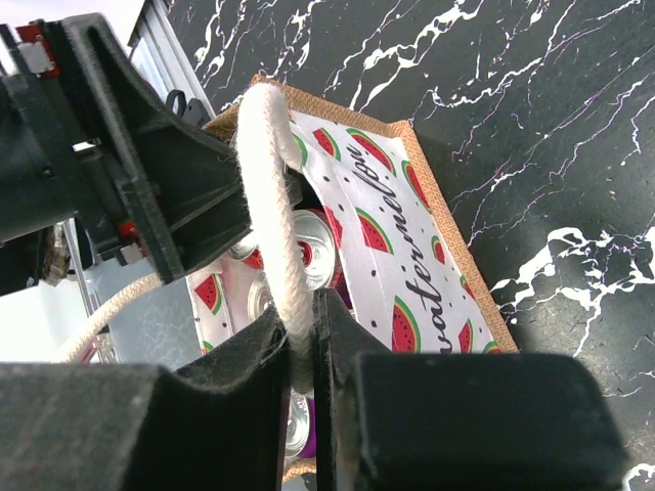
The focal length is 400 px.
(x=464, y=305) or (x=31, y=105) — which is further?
(x=464, y=305)

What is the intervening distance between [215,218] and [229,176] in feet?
0.068

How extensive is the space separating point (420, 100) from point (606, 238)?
168 mm

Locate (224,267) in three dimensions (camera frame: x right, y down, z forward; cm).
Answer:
(-7.8, 1.4, 30.1)

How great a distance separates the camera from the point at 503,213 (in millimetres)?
284

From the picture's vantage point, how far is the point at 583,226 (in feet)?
0.828

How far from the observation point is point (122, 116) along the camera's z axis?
141 millimetres

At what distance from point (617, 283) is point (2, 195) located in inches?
12.48

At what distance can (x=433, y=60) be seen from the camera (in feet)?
1.028

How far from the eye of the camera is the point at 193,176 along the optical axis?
6.88 inches

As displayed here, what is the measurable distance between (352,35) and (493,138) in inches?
6.64

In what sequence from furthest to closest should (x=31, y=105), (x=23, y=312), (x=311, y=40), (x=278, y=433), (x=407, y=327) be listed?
1. (x=23, y=312)
2. (x=311, y=40)
3. (x=407, y=327)
4. (x=31, y=105)
5. (x=278, y=433)

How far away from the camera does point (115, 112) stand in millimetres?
137

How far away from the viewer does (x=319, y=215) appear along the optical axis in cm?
21.9

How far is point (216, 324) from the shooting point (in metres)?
0.296

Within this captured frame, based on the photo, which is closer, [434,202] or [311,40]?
[434,202]

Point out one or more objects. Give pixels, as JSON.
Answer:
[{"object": "cream rope handle", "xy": [271, 174]}]

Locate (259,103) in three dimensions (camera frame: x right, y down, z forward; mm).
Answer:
(-18, -37, 102)
